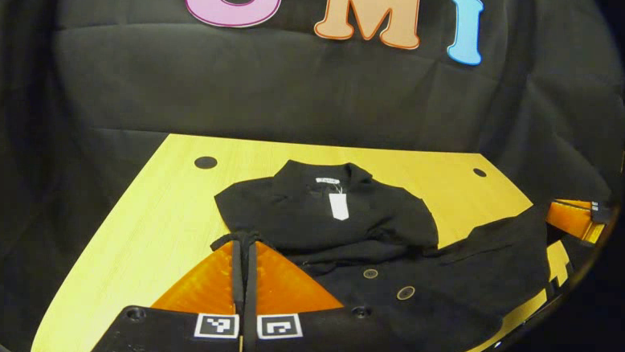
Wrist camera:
Comparing how far the point at (x=429, y=59) and the point at (x=151, y=193) are from the camera, the farther is the point at (x=429, y=59).
Straight-line distance, the point at (x=103, y=289) to the black garment at (x=329, y=216): 34.7 centimeters.
The vector from the point at (x=410, y=256) to the point at (x=179, y=254) has a length of 33.6 centimeters.
The range from the camera to the point at (x=103, y=289) is 21.1 centimeters.
The nearer to the camera, of the black garment at (x=329, y=216) and the point at (x=179, y=254), is the point at (x=179, y=254).
By my estimate, the point at (x=198, y=100) is 60.9 centimeters from the camera.
